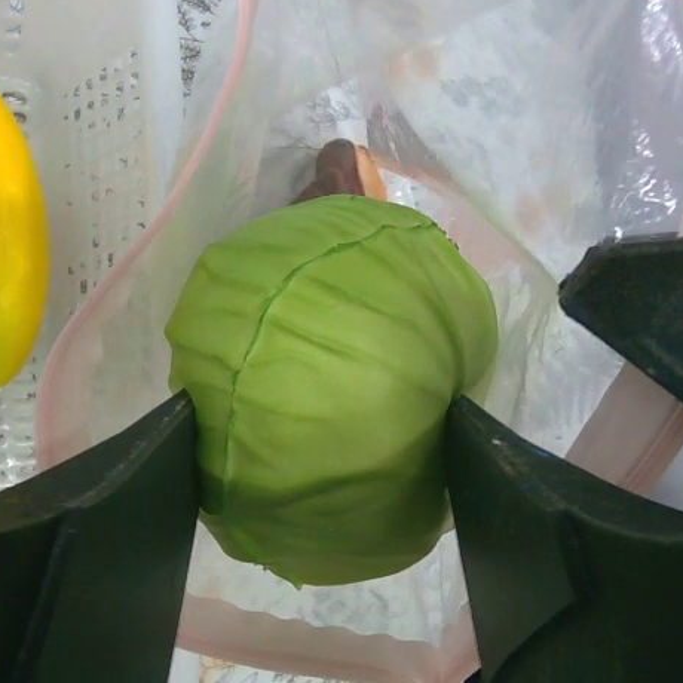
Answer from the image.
[request] Which side of the banana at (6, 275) would you tap to send it toward the middle of the picture, right or left?
[reply] Left.
[request] Is less or more of the white basket at (76, 45) found on the photo's right half than on its left half?
[reply] Less.
